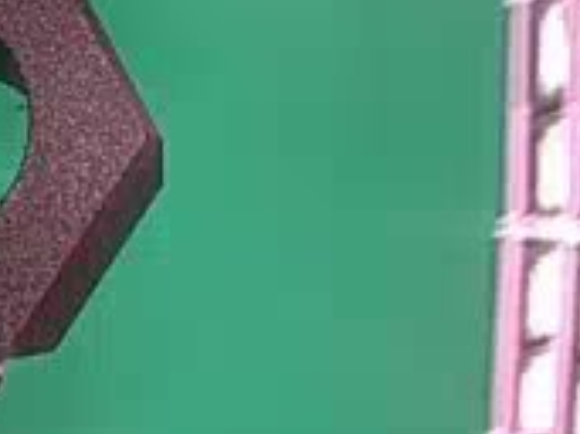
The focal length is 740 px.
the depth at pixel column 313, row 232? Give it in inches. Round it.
about 16 in
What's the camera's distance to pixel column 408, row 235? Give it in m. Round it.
about 0.48 m
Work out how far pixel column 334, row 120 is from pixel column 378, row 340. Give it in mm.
about 141 mm
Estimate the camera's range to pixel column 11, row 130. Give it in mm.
about 296 mm
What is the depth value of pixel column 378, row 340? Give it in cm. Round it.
about 46 cm
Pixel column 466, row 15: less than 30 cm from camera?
no
